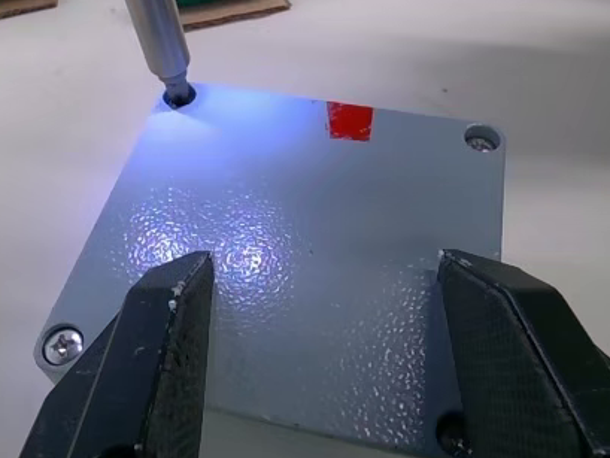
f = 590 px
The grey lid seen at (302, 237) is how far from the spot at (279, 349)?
About 22 mm.

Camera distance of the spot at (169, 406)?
About 67 mm.

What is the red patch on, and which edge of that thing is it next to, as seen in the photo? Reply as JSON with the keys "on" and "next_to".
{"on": "grey plate", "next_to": "top edge"}

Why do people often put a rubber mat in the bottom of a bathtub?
To avoid slipping

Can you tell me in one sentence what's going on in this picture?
A metal driver-like tool reaches into a corner hole of a shiny grey plate with a red mark, while two dark gripper fingers show in the foreground.

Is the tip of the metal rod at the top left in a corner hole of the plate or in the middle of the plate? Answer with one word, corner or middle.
Corner

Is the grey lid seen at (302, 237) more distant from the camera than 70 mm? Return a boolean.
True

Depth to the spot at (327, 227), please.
About 109 mm.

